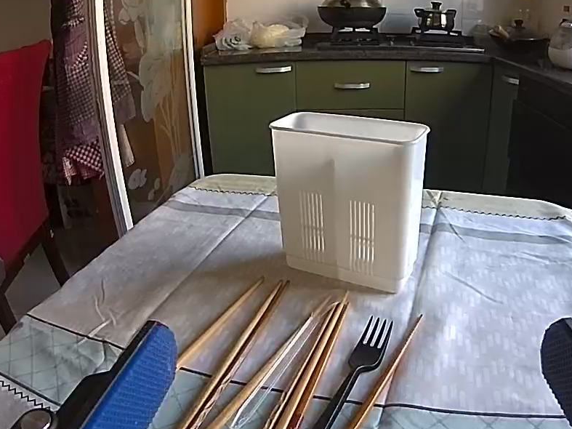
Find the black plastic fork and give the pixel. (x=348, y=386)
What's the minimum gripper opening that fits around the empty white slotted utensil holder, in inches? approx. 5.6 inches
